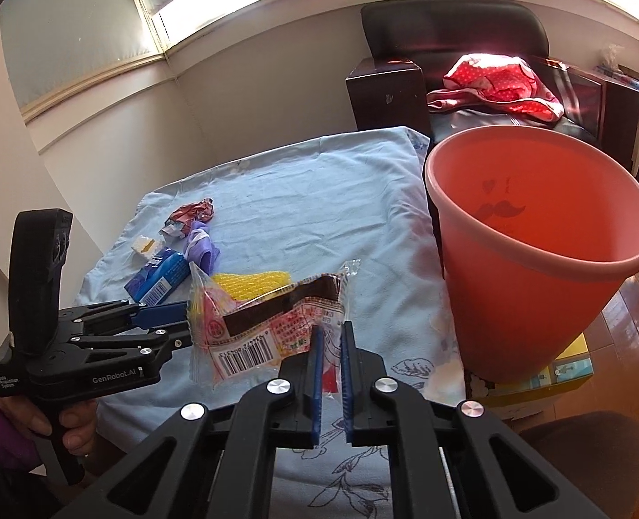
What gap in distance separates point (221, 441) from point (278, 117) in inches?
58.32

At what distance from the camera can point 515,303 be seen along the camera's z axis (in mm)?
158

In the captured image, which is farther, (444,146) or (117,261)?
(117,261)

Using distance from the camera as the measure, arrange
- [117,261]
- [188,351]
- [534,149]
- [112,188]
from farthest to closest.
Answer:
[112,188], [117,261], [534,149], [188,351]

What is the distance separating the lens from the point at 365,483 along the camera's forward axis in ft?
0.306

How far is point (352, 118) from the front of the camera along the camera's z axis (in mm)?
1270

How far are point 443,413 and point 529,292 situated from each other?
12.3cm

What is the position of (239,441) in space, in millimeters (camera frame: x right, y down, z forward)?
(-20, 44, 56)

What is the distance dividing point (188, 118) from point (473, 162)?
1.520 m

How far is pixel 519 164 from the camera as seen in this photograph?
25.6 cm

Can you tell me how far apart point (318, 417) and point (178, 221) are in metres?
0.338

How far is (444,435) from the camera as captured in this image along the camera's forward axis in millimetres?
61

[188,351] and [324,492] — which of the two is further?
[188,351]

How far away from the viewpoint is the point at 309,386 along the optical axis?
0.262 feet

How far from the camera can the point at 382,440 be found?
6.4 centimetres

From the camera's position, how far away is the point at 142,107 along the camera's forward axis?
3.183 ft

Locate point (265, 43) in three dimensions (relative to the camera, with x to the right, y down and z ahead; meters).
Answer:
(-0.261, -1.009, 1.006)

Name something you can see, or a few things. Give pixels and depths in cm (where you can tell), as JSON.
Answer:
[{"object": "dark armchair", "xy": [455, 37], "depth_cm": 73.0}, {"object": "clear plastic snack wrapper", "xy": [273, 323]}, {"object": "pink bin", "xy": [542, 251], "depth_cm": 11.7}]
